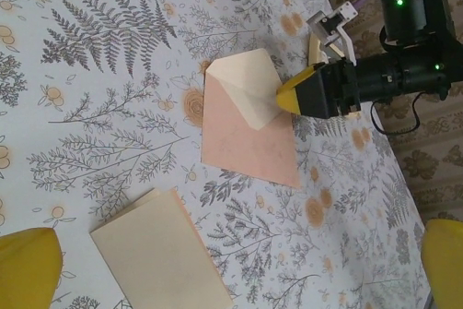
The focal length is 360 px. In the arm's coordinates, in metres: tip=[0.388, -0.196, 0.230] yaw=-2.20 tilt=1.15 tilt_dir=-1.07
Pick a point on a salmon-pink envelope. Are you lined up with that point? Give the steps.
Salmon-pink envelope: at (248, 133)
Where the gripper would land if lowered vertically: (14, 285)
Error right in the image ≈ 0.216 m
Error up in the image ≈ 0.178 m
Image right, in the arm's axes = (cos(yaw), sin(yaw)) = (cos(-2.20), sin(-2.20)) = (-0.589, -0.808)
Image up, in the arm's axes = (-sin(yaw), cos(yaw)) = (0.808, -0.589)
Move = error right * image right + error up * image up = 0.216 * (-0.589, -0.808) + 0.178 * (0.808, -0.589) = (0.017, -0.279) m
Goal = tip + move = (0.388, -0.196) + (0.017, -0.279) = (0.405, -0.475) m
Distance to move = sqrt(0.017^2 + (-0.279)^2) = 0.280 m
Lined up (within 0.02 m)? 0.280 >= 0.02, so no
